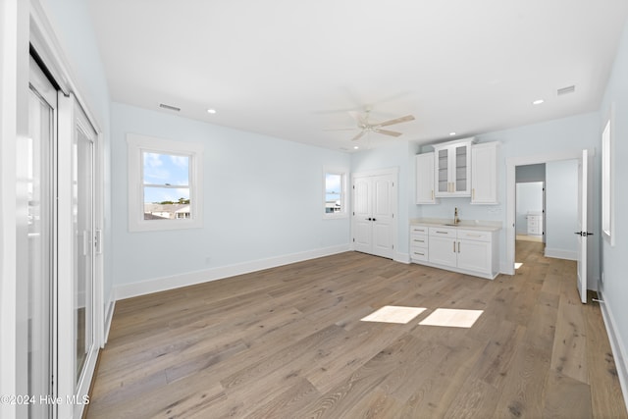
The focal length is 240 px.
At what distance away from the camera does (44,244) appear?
1222 millimetres

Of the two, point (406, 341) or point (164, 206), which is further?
point (164, 206)

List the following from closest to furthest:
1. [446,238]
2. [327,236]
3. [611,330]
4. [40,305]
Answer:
[40,305], [611,330], [446,238], [327,236]

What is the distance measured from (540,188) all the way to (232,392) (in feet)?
36.5

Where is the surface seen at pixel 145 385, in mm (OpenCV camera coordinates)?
(-1233, 1287, 1771)

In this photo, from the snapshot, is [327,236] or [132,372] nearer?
[132,372]

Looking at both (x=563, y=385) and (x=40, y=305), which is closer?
(x=40, y=305)

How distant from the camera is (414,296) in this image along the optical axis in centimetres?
336

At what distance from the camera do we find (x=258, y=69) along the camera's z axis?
2430mm

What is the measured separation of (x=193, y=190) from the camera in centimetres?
393

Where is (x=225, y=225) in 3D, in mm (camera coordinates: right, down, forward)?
(-1554, 275, 4230)

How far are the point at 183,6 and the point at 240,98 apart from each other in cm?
142

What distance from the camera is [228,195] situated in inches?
168

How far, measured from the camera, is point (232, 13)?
5.69 ft

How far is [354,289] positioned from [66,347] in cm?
306

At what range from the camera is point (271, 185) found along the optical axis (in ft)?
15.9

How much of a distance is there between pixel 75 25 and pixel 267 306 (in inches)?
116

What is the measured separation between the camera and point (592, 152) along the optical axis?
352 centimetres

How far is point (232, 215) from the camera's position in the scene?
4.31 metres

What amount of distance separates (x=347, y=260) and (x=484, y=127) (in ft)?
11.8

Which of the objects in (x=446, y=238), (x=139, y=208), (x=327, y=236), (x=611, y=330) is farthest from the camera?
(x=327, y=236)

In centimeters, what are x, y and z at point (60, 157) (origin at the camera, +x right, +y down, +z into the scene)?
(-140, -29, 134)

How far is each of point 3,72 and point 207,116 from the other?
336cm
